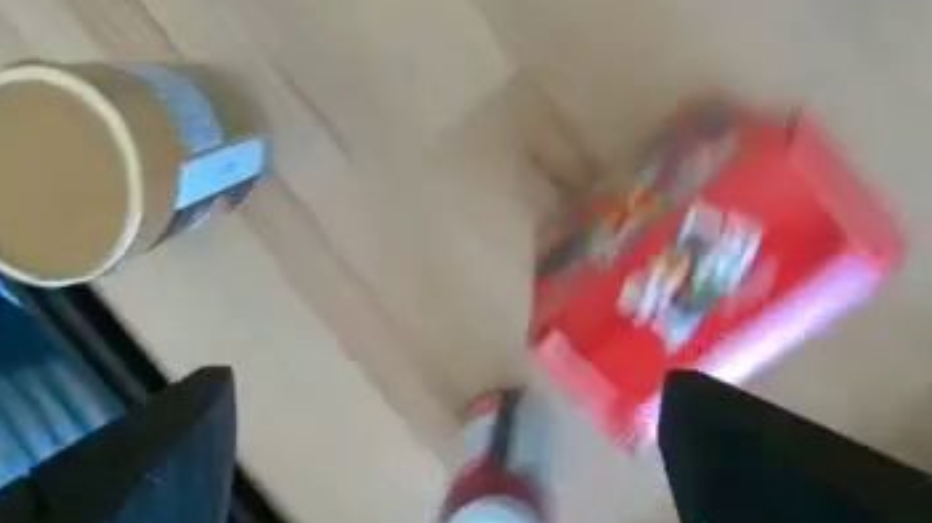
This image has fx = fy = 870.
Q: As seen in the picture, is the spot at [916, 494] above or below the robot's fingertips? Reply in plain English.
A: The spot at [916, 494] appears below the robot's fingertips in the picture.
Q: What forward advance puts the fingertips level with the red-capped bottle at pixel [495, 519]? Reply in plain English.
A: Looking down the gripper's axis, the fingertips are behind the red-capped bottle at pixel [495, 519] by 0.104 metres.
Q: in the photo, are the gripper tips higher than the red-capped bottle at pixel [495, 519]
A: Yes.
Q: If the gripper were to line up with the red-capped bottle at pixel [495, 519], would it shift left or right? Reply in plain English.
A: With respect to the fingers, the red-capped bottle at pixel [495, 519] is located on the right.
